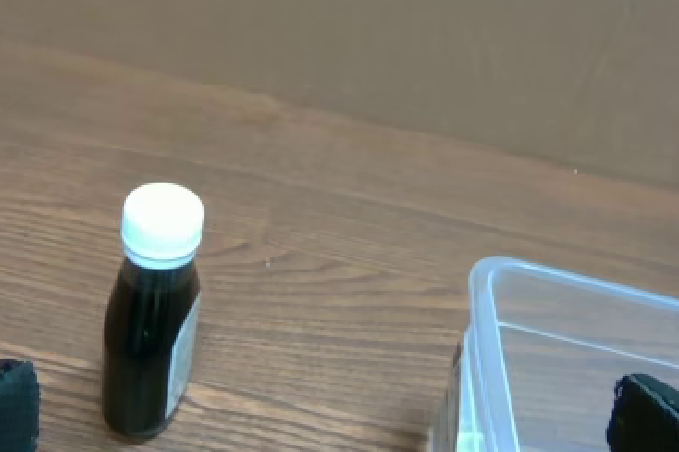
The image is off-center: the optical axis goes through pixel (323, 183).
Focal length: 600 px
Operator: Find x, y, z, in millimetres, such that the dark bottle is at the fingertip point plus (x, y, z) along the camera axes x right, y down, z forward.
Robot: (-66, 25, 137)
